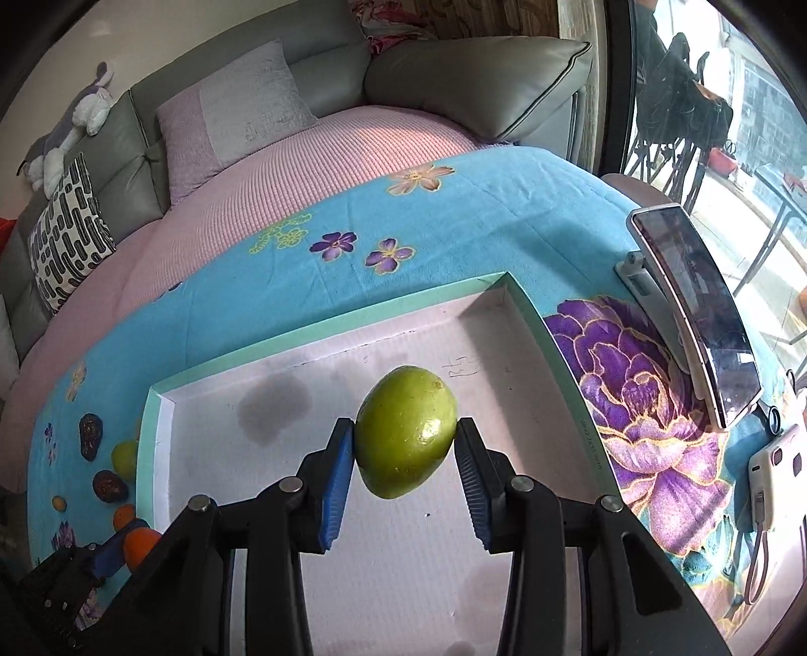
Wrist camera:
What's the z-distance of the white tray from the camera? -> Estimated at 12.8 centimeters.
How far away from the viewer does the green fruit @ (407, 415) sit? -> It's 10.7 centimeters away.
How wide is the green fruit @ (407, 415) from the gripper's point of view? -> Around 3.7 centimeters, I'd say.
